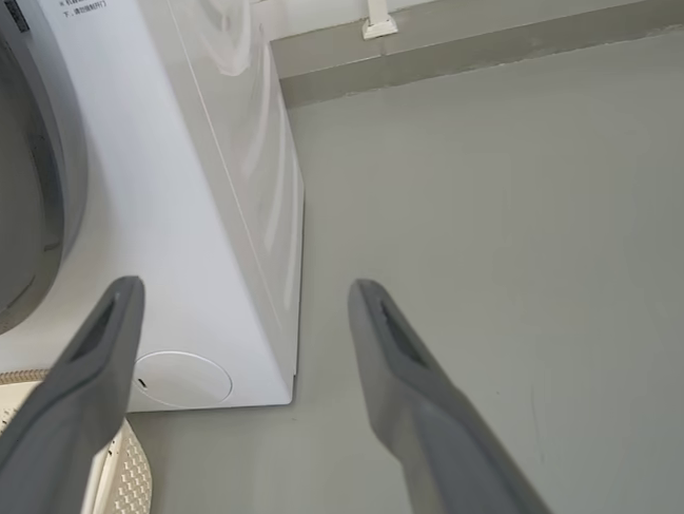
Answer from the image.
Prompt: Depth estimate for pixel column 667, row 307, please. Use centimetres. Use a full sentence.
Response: Pixel column 667, row 307 has a depth from the camera of 55.8 centimetres.

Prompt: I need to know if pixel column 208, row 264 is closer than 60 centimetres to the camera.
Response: Yes

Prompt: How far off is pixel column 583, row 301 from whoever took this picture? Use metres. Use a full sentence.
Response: From where the picture was taken, pixel column 583, row 301 is about 0.579 metres away.

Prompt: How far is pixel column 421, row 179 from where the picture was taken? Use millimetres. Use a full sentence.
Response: In this image, the depth of pixel column 421, row 179 is roughly 781 millimetres.

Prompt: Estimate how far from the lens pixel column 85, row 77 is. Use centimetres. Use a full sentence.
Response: The distance from the camera to pixel column 85, row 77 is 28.3 centimetres.

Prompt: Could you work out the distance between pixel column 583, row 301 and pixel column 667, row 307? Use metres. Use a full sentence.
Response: In the real scene, pixel column 583, row 301 and pixel column 667, row 307 are separated by 0.069 metres, point to point.

